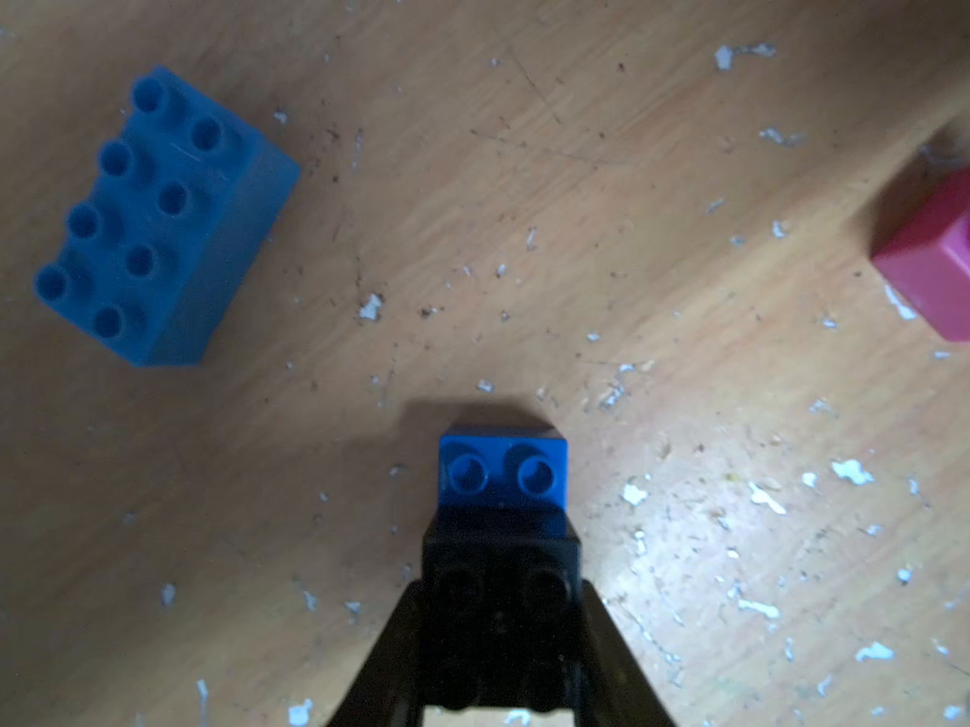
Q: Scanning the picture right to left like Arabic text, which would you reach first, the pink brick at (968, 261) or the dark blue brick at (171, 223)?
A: the pink brick
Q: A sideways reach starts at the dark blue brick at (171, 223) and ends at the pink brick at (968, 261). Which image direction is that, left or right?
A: right
